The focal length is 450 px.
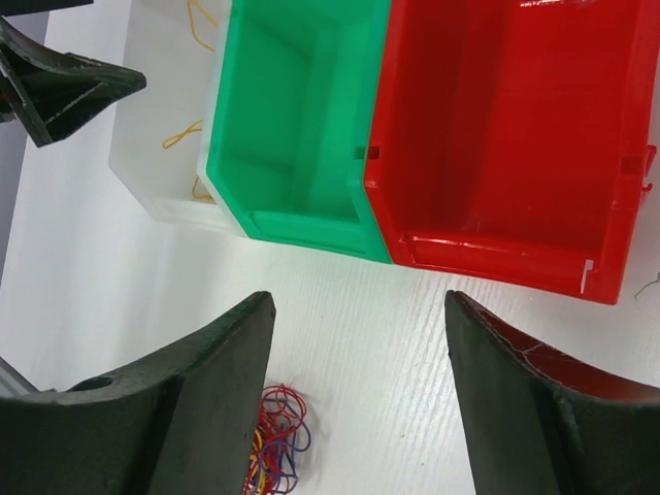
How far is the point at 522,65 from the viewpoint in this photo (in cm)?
25.8

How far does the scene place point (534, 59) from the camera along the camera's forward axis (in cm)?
25.4

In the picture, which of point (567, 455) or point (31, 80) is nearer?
point (567, 455)

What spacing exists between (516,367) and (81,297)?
1.807 ft

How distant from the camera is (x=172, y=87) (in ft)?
1.29

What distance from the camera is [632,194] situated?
160mm

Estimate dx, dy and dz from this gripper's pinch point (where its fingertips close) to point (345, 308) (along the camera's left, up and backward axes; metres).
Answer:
(-0.003, -0.027, -0.172)

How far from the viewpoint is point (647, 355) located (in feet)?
0.70

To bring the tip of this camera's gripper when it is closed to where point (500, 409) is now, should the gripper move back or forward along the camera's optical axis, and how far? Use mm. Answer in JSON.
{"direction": "back", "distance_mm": 62}

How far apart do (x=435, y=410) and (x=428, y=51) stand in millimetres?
215

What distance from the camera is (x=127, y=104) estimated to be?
1.196ft

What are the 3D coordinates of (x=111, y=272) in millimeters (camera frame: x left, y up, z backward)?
(234, -27, -497)

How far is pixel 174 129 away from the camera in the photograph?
0.40 meters

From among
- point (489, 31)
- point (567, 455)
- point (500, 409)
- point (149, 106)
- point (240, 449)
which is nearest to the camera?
point (567, 455)

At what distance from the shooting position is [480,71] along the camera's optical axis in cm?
27.2

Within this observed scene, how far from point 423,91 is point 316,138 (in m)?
0.12

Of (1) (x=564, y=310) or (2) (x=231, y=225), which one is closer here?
(1) (x=564, y=310)

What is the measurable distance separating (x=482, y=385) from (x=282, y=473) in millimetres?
257

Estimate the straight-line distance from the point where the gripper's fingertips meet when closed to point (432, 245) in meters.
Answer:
0.10

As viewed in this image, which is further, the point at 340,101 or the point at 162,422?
the point at 340,101

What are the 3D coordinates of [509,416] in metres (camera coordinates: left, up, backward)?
(-0.034, -0.032, -0.082)

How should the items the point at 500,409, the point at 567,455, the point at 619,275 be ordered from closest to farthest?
the point at 567,455 < the point at 500,409 < the point at 619,275

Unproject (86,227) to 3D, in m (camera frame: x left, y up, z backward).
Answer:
(0.281, 0.023, -0.534)

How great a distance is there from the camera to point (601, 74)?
233mm

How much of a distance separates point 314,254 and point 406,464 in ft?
0.52

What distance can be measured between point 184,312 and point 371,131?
280mm

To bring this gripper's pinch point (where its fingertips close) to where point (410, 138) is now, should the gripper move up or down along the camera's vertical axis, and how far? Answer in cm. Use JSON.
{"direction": "up", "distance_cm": 7.6}
